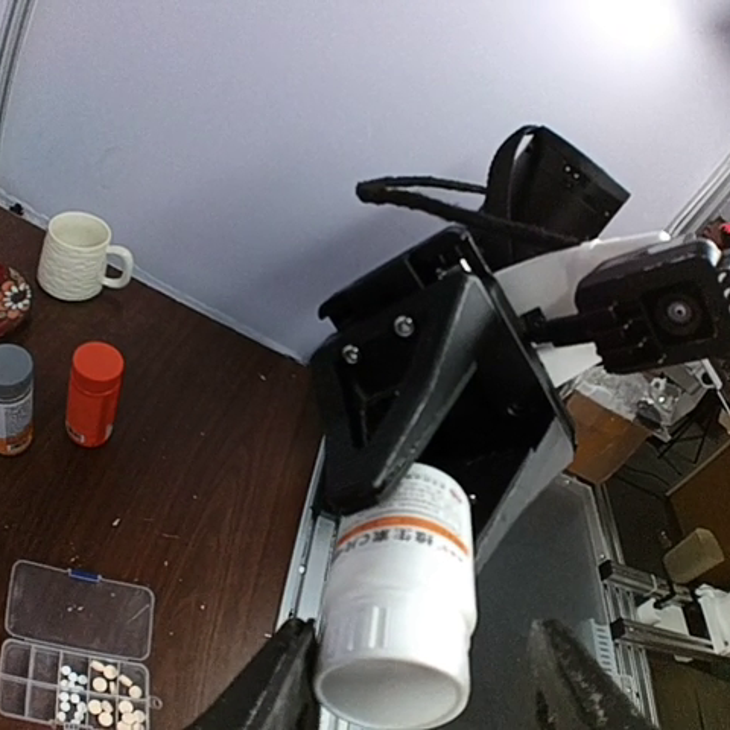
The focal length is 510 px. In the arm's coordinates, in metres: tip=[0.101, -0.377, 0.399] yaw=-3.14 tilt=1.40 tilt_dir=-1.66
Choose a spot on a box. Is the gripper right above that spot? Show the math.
Box: at (73, 619)
Going straight down, the gripper lands at: (425, 645)
Gap right in the image ≈ -0.129 m
Gap up in the image ≈ 0.107 m
Image right, in the arm's axes = (cos(yaw), sin(yaw)) = (cos(-3.14), sin(-3.14)) = (-1.000, -0.002)
Image up, in the arm's axes = (-sin(yaw), cos(yaw)) = (0.002, -1.000)
Move = gap right × image right + gap up × image up = -0.129 × (-1.000, -0.002) + 0.107 × (0.002, -1.000) = (0.129, -0.107) m
Goal = tip + move = (0.101, -0.377) + (0.129, -0.107) = (0.230, -0.484) m
Distance to move = √(0.129² + (-0.107)²) = 0.168 m
Lined up (within 0.02 m)? 0.168 ≥ 0.02, so no
